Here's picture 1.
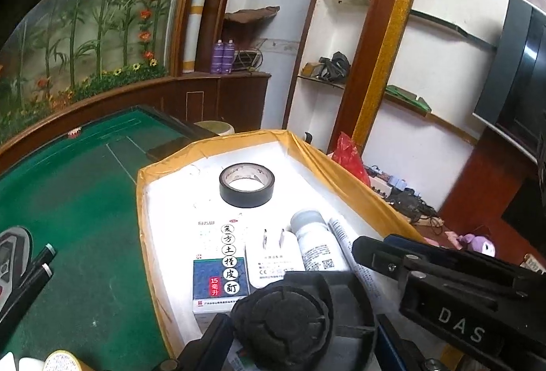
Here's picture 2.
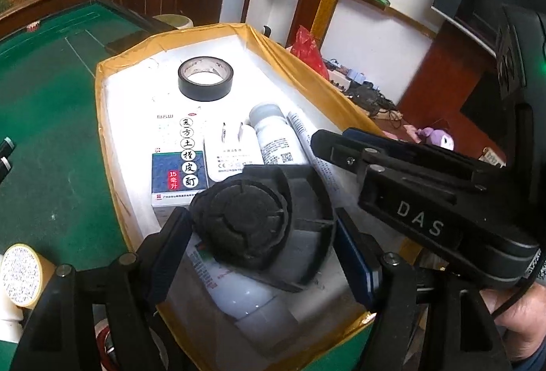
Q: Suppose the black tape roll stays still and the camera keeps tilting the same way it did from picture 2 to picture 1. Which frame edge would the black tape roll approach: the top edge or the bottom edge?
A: the bottom edge
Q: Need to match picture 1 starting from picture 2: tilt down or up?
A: up
